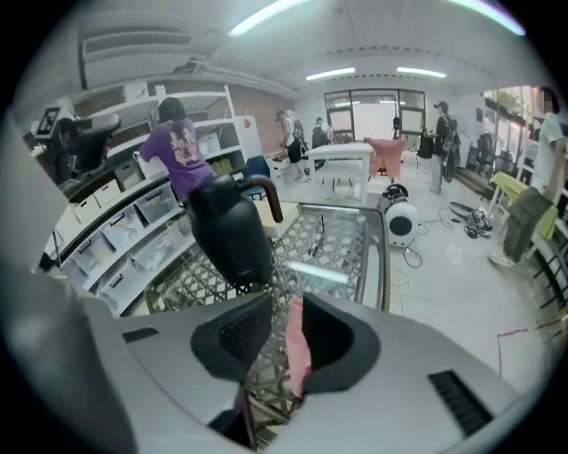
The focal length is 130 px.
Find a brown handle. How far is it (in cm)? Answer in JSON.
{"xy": [259, 180], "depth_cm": 23.4}
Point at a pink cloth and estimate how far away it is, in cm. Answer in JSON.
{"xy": [387, 153], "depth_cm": 149.4}
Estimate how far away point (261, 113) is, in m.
2.808
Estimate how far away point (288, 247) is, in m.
0.374
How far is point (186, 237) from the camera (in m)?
1.522
